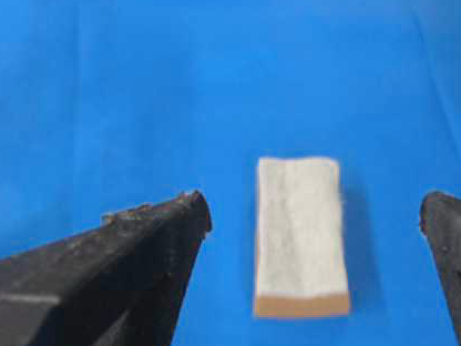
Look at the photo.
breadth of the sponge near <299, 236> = 5.5cm
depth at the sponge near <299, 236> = 44.9cm
